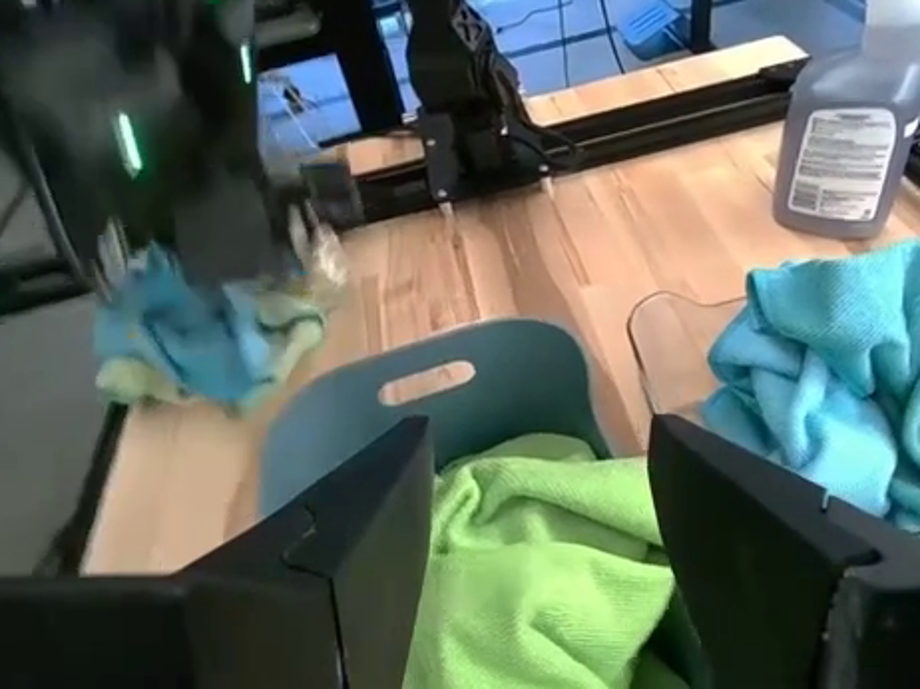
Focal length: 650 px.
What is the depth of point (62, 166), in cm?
27.6
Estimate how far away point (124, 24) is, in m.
0.275
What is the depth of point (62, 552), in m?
0.469
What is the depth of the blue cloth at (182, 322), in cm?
52.1
